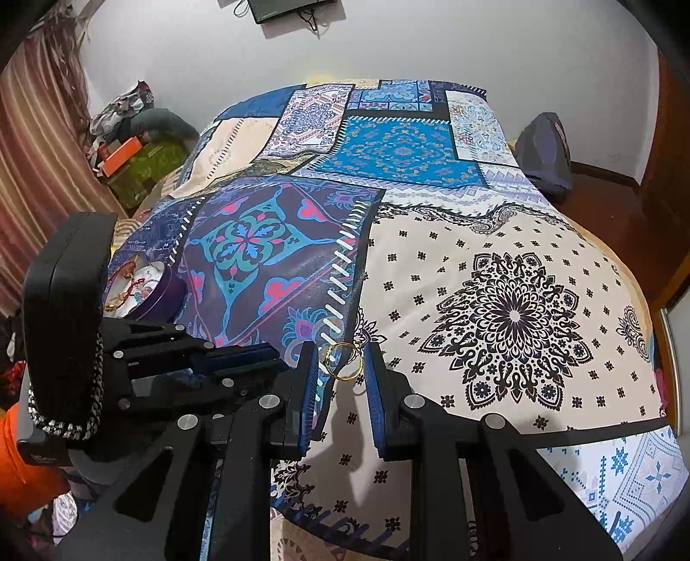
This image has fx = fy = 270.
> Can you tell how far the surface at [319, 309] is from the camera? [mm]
187 mm
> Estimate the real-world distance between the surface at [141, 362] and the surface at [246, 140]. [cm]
58.0 cm
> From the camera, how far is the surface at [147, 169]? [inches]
46.9 in
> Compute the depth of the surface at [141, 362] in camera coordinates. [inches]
4.8 in
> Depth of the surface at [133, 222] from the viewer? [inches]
31.9 in
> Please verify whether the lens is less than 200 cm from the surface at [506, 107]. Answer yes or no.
Yes
